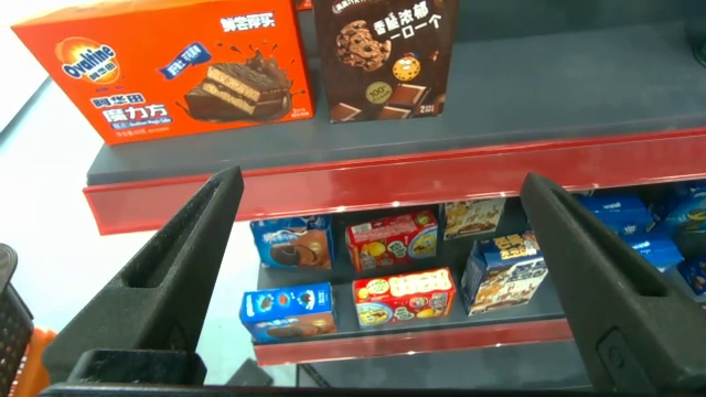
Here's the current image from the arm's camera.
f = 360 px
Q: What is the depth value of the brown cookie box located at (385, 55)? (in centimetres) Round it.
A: I'd estimate 16 cm.
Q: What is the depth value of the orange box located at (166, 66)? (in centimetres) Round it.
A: I'd estimate 16 cm.
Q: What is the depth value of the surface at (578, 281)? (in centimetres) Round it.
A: I'd estimate 9 cm.
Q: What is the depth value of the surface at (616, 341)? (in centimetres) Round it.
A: I'd estimate 8 cm.
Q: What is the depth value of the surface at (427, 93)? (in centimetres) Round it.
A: I'd estimate 18 cm.
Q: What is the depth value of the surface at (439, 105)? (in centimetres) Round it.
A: I'd estimate 19 cm.
